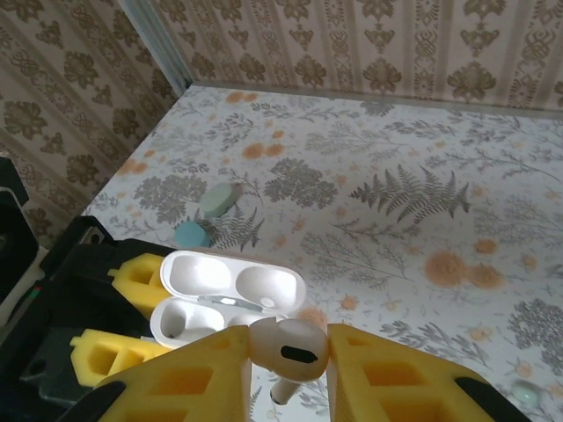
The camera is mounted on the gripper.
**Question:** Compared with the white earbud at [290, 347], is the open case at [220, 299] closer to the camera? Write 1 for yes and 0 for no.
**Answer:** 0

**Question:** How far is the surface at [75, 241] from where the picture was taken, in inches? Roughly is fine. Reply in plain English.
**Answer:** From where the picture was taken, the surface at [75, 241] is about 7 inches away.

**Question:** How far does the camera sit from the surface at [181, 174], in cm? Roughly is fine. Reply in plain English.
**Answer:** The distance between the lens and the surface at [181, 174] is 64 centimetres.

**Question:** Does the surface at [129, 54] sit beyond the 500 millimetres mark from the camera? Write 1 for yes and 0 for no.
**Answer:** 1

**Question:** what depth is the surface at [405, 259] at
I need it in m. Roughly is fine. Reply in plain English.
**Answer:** The surface at [405, 259] appears at a camera distance of 0.42 metres.

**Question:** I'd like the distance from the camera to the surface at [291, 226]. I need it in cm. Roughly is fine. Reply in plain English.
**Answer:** From the lens, the surface at [291, 226] is about 50 centimetres away.

